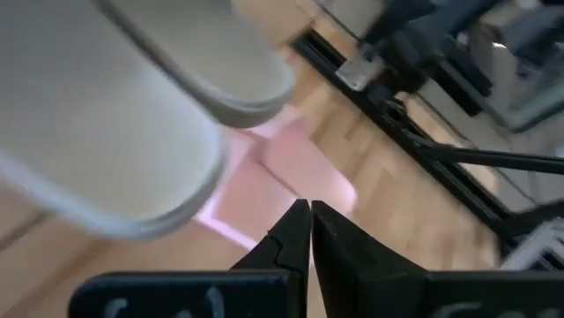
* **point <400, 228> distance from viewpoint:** 0.443 m
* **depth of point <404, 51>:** 0.452 m
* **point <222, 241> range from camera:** 0.303 m
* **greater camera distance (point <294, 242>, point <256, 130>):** point <256, 130>
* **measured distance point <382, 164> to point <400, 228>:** 0.114 m
